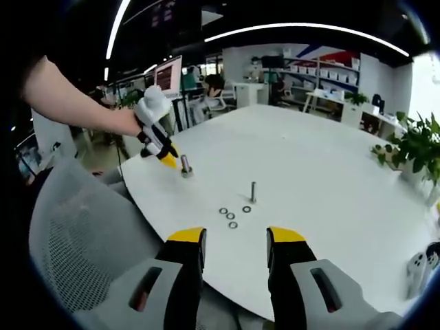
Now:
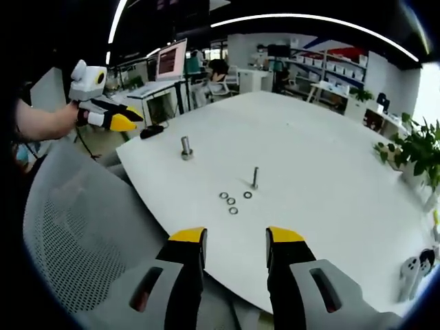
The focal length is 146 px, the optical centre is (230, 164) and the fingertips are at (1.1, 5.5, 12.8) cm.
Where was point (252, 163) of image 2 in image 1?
[250, 178]
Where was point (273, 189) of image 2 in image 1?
[272, 202]
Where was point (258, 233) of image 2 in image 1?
[258, 244]
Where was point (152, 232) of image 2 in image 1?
[154, 247]
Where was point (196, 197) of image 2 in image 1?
[197, 213]
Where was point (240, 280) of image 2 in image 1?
[241, 291]
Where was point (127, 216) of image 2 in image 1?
[130, 232]
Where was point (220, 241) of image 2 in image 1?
[221, 255]
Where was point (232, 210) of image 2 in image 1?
[231, 224]
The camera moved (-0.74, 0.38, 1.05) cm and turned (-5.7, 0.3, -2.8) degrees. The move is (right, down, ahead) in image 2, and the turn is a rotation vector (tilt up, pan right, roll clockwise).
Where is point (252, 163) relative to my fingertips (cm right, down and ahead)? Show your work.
Same point in image 1: (250, 178)
Lens distortion: small
Without the rotation = (250, 178) rotated by (5.7, -0.3, 2.8) degrees = (249, 164)
Shift in x = 249 − 252 = -3 px, too small to triangulate
Depth ≈ 38.7 cm
Right of the camera ≈ 5.9 cm
Down from the camera ≈ 0.0 cm
From the fingertips = (right, down, depth) − fingertips = (5.9, 0.0, 38.7) − (1.1, 5.5, 12.8) = (4.8, -5.5, 25.9) cm
Between the fingers? no
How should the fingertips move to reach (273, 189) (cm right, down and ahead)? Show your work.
Same point in image 1: (272, 202)
Lens distortion: small
Without the rotation = (272, 202) rotated by (5.7, -0.3, 2.8) degrees = (269, 189)
Shift in x = 269 − 273 = -4 px, too small to triangulate
Depth ≈ 31.7 cm
Right of the camera ≈ 9.8 cm
Down from the camera ≈ 5.7 cm
From the fingertips = (right, down, depth) − fingertips = (9.8, 5.7, 31.7) − (1.1, 5.5, 12.8) = (8.7, 0.2, 18.9) cm
Between the fingers? no
